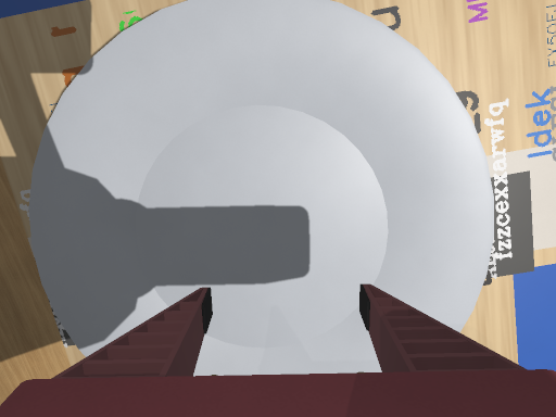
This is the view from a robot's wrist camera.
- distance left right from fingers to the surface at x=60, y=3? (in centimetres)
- 11.7 cm to the left
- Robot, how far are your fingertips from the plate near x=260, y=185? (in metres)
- 0.085 m
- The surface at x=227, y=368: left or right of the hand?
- Left
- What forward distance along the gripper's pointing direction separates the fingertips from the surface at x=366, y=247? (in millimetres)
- 76 mm
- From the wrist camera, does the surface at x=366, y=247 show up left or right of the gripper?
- Right
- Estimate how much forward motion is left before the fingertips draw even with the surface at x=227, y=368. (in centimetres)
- 7.1 cm
